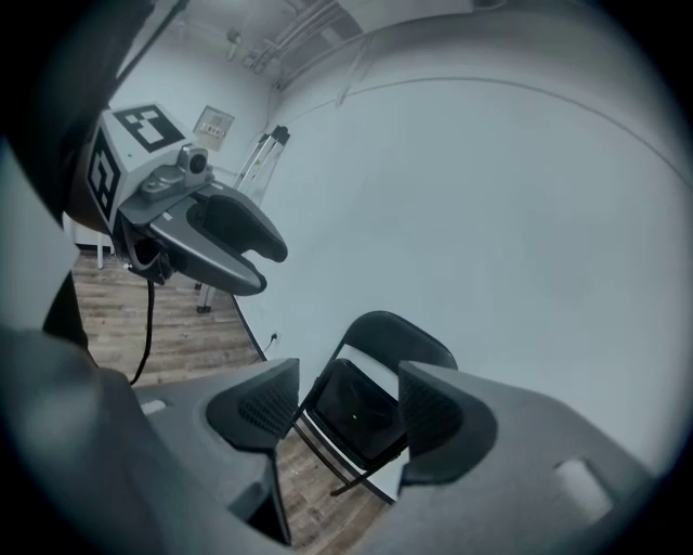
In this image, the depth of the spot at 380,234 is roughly 0.637m.
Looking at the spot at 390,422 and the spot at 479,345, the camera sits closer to the spot at 479,345.
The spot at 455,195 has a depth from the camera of 0.469m.
